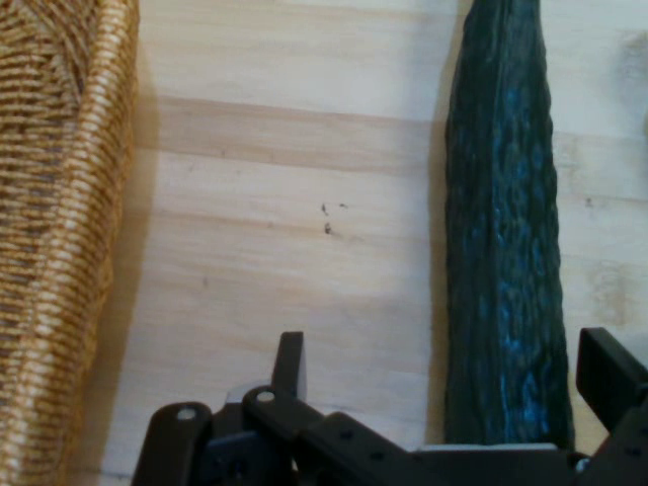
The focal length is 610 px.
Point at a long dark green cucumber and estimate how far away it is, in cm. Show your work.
Location: (507, 395)
Opposite edges: (447, 224), (557, 224)
Size in the image = 557 − 447 = 110 px
Actual size ≈ 3.5 cm
Depth = focal length × actual size ÷ size in the image = 610 × 3.5 ÷ 110 = 19.4 cm
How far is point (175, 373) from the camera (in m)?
0.222
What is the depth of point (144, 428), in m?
0.216
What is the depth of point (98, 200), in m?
0.165
